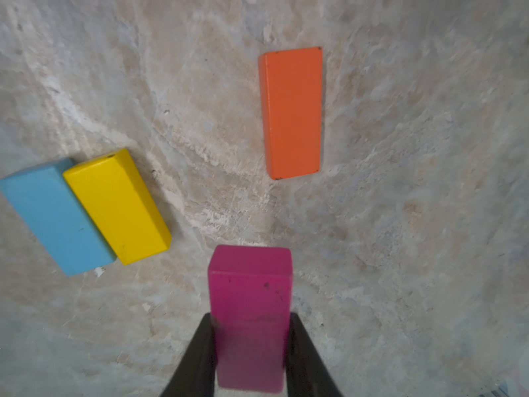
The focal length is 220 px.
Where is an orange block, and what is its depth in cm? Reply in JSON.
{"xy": [291, 70], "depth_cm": 11.1}
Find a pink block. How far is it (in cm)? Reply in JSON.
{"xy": [249, 272], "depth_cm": 7.2}
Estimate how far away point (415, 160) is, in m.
0.168
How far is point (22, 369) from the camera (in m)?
0.170
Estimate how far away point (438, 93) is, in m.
0.150
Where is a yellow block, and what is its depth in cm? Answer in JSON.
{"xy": [105, 182], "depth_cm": 11.5}
